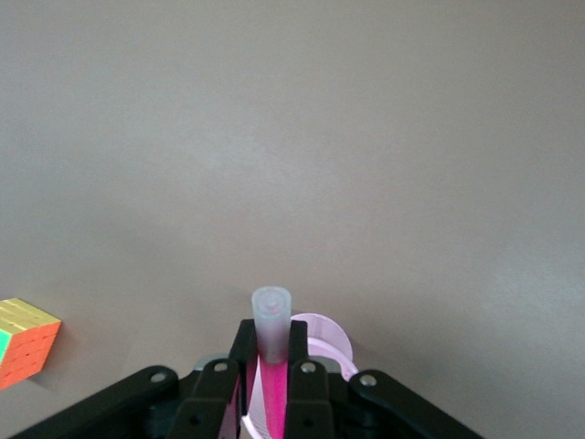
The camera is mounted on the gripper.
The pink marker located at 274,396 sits 6in from the camera.
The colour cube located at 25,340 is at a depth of 13in.
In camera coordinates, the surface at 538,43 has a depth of 13in.
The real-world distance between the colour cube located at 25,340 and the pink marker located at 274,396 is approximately 12in.
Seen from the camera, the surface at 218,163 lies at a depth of 14in.
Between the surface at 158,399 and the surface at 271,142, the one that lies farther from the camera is the surface at 271,142.
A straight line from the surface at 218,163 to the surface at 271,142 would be 2in long.
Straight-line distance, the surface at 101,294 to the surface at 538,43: 20in.
